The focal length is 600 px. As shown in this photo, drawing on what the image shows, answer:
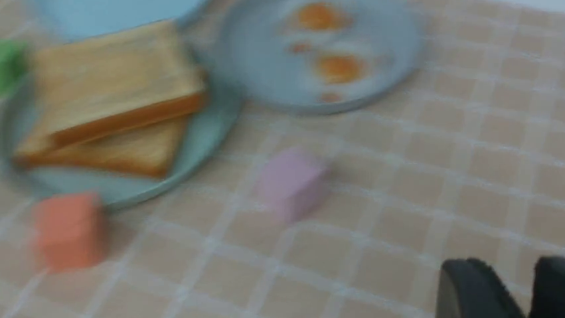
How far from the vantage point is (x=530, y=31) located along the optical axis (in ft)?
1.858

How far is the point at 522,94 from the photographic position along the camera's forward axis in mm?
510

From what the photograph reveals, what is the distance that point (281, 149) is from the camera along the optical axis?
0.472m

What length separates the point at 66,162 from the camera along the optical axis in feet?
1.489

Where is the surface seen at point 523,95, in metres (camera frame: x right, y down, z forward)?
(0.200, -0.053, 0.509)

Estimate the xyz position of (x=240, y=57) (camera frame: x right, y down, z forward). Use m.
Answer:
(-0.039, -0.092, 0.545)

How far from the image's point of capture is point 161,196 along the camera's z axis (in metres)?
0.443

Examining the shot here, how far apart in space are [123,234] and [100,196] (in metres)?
0.040

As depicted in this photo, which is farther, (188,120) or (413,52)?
(413,52)

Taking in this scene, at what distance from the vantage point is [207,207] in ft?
1.430

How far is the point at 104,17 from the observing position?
1.947ft

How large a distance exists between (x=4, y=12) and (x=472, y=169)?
1.556ft

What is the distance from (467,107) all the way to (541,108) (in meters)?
0.059

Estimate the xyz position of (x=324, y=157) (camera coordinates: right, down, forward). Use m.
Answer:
(0.032, -0.001, 0.466)

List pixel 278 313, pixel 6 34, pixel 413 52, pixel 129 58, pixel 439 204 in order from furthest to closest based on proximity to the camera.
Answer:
pixel 6 34, pixel 413 52, pixel 129 58, pixel 439 204, pixel 278 313

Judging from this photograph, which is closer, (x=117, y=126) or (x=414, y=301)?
(x=414, y=301)

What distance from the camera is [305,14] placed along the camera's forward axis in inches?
22.58

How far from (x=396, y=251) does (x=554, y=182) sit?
135 millimetres

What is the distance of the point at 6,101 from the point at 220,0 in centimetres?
23.3

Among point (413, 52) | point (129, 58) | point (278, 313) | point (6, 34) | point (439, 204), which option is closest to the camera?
point (278, 313)

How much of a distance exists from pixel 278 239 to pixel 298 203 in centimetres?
2.9

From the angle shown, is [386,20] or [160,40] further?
[386,20]

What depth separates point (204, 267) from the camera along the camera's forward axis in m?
0.403
